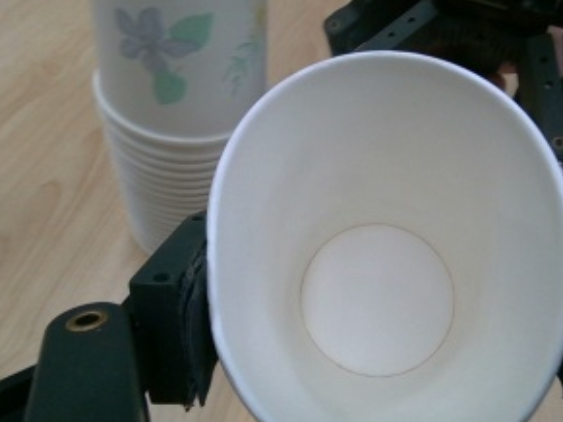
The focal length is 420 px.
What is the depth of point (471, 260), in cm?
10.5
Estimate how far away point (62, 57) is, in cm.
31.1
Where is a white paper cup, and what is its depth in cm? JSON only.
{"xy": [393, 241], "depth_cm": 12.9}
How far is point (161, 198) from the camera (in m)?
0.194
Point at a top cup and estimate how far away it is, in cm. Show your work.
Position in the image: (180, 43)
Edge pixels: (99, 67), (264, 67)
Size in pixels = 264 − 99 = 165 px
True size ≈ 5.9 cm
Distance = focal length × true size / size in pixels = 420 × 5.9 / 165 = 15.0 cm
